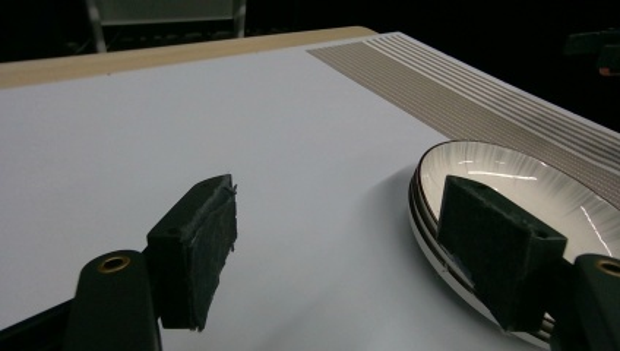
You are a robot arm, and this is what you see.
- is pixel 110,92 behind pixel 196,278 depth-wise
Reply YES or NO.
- YES.
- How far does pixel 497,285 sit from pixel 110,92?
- The distance separating pixel 110,92 and pixel 497,285 is roughly 35.9 centimeters.
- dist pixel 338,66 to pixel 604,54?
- The straight-line distance between pixel 338,66 and pixel 604,54 is 31.7 centimeters.
